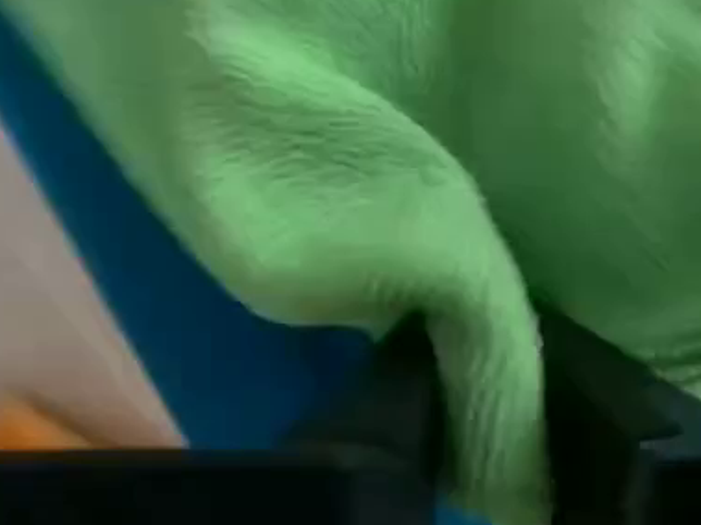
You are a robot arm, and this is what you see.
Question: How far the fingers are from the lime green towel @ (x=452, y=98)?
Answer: The lime green towel @ (x=452, y=98) is 4.1 centimeters away.

